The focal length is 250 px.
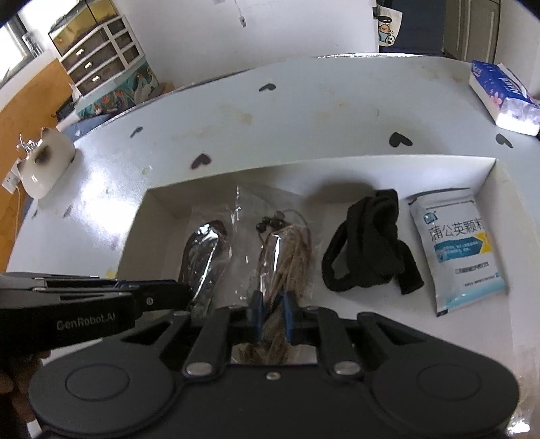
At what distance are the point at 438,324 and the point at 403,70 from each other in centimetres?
37.9

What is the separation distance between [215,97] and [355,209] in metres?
0.330

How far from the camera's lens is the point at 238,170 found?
0.622 feet

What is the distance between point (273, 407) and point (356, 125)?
0.932 ft

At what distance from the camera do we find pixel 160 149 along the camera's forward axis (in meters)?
0.332

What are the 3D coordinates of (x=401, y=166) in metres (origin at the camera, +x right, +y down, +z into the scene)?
(0.095, -0.052, 0.169)

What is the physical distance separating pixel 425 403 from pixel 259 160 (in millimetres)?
260

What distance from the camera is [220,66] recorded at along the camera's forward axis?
104.2cm

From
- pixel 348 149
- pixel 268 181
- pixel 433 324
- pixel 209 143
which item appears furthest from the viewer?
pixel 209 143

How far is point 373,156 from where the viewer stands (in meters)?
0.167

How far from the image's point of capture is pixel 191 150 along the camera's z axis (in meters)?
0.307

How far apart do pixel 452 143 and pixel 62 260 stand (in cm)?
54.7

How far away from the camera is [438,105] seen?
0.249 metres

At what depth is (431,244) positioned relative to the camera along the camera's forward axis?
16.4 centimetres

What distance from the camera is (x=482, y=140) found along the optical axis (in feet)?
0.683

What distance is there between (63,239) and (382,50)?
1436 mm

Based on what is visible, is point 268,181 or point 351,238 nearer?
point 351,238

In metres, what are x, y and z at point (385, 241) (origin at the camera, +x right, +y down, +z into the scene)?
(0.071, 0.004, 0.151)

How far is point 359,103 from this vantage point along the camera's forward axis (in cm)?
27.8

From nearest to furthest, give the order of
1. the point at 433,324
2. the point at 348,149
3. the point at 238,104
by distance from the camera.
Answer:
the point at 433,324 → the point at 348,149 → the point at 238,104

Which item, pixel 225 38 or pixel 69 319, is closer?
pixel 69 319

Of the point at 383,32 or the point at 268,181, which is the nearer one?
the point at 268,181

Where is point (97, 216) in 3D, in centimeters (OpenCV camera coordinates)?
(-25.9, -2.7, 29.9)
